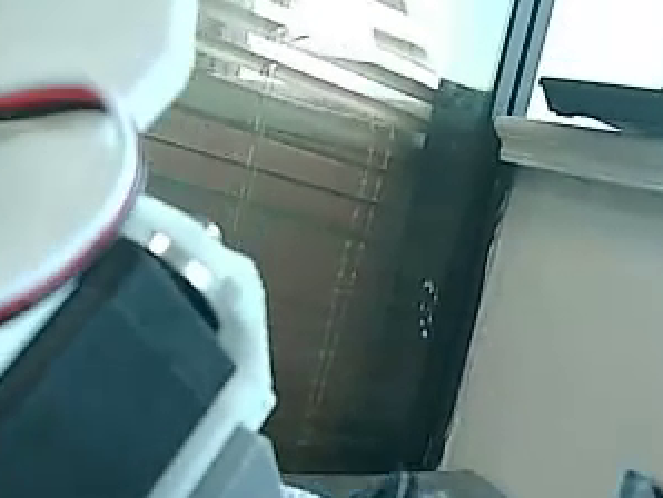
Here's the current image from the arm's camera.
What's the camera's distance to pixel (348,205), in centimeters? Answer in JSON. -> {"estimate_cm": 79.0}
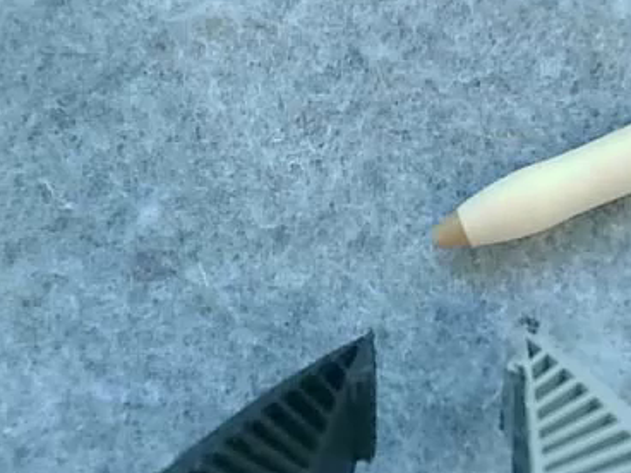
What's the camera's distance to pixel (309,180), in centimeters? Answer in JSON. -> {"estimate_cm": 17.2}
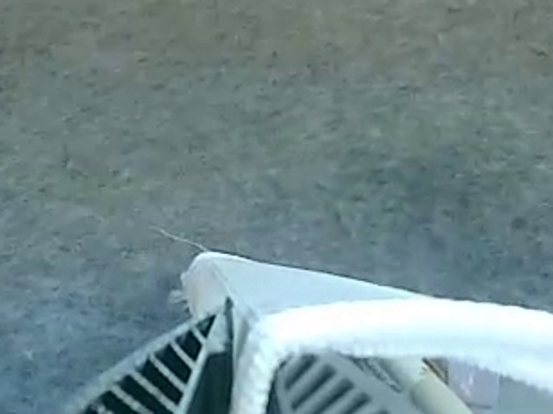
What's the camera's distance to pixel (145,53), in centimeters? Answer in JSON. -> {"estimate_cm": 51.4}
